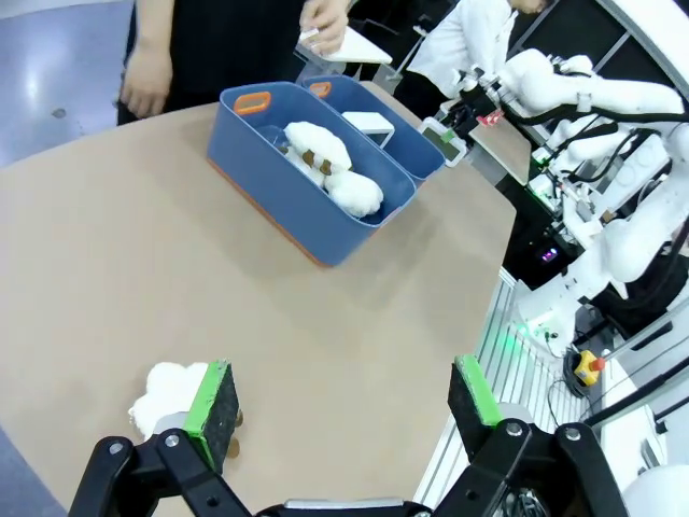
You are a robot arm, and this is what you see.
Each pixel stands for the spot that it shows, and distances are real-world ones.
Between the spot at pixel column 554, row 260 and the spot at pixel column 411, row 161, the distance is 2.413 metres.
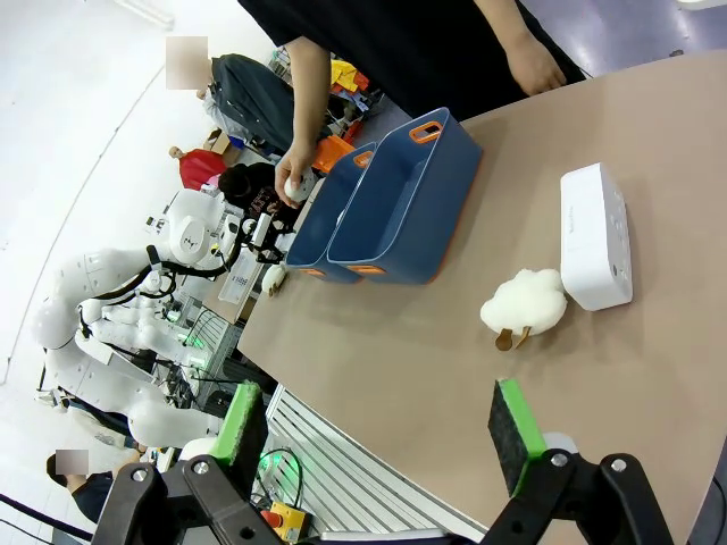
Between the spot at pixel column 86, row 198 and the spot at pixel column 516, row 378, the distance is 4.664 metres.
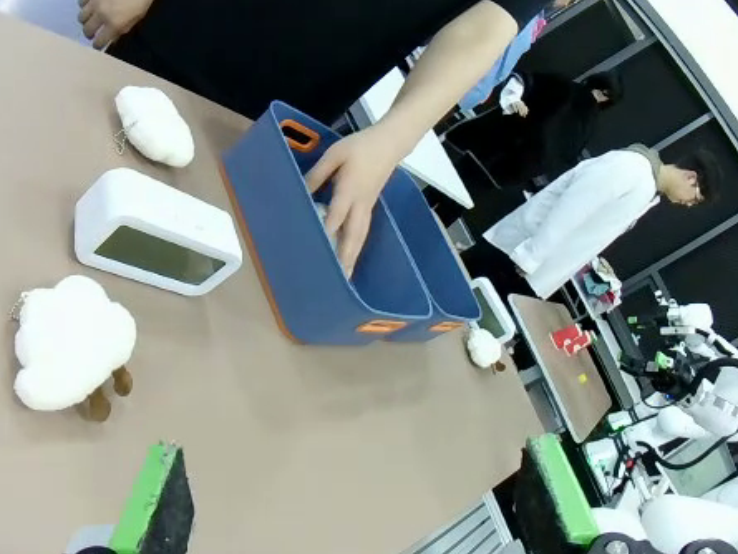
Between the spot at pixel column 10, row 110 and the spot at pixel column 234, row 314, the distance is 0.280 metres.
